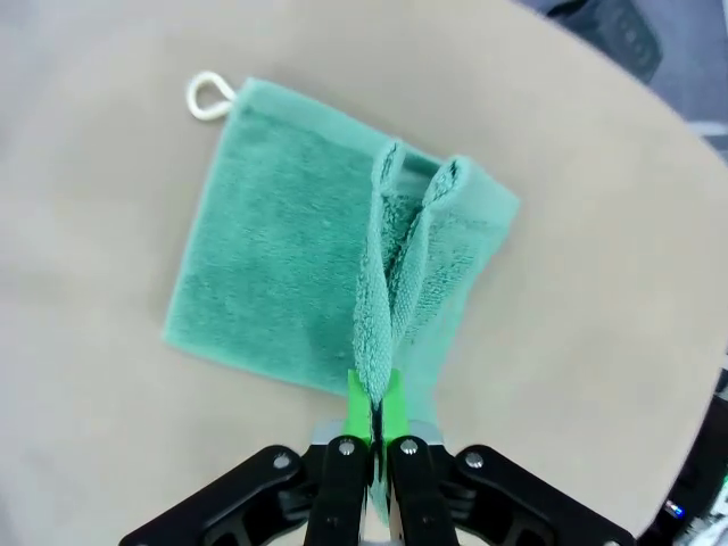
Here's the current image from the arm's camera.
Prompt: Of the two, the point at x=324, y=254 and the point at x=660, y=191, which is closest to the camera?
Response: the point at x=324, y=254

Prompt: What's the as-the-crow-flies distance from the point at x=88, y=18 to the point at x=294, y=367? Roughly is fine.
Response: 28 cm

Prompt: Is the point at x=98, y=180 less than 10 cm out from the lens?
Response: no

